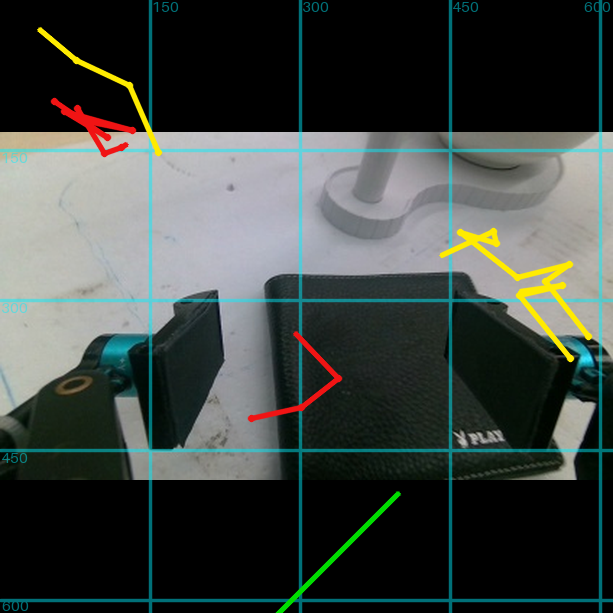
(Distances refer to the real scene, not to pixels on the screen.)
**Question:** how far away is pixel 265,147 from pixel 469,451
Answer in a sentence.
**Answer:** The segment joining pixel 469,451 and pixel 265,147 has a length of 23.9 centimeters.

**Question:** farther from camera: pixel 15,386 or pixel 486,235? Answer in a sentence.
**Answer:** Of pixel 15,386 and pixel 486,235, the more remote from the camera is pixel 486,235.

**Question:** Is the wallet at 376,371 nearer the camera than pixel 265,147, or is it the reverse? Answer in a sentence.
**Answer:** Of the wallet at 376,371 and pixel 265,147, nearest the camera position is the wallet at 376,371.

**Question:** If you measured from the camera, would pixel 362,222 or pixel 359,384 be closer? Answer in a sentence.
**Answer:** Weighing pixel 362,222 against pixel 359,384 for camera distance, the nearer is pixel 359,384.

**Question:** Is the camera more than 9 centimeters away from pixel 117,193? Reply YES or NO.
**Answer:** YES

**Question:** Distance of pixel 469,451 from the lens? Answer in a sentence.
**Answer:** As far as I can tell, pixel 469,451 is 12.4 centimeters from the camera.

